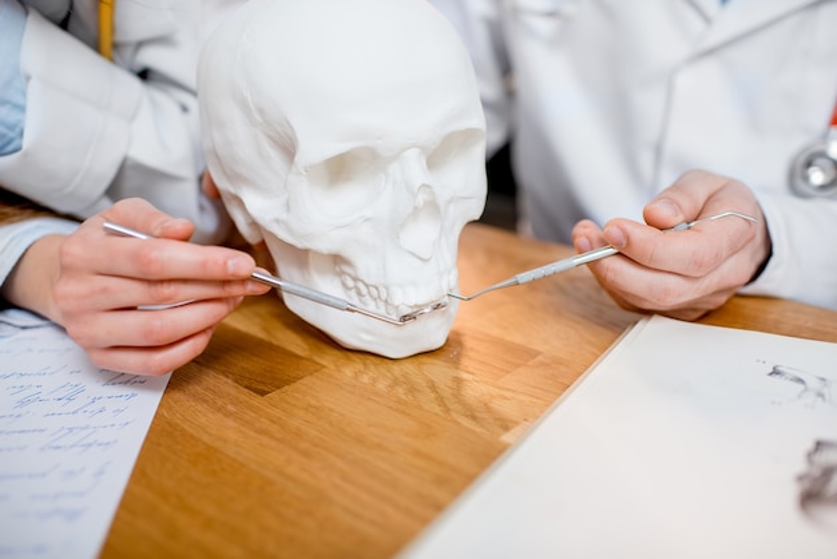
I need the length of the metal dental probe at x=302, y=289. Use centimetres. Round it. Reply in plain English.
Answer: The length of the metal dental probe at x=302, y=289 is about 17 cm.
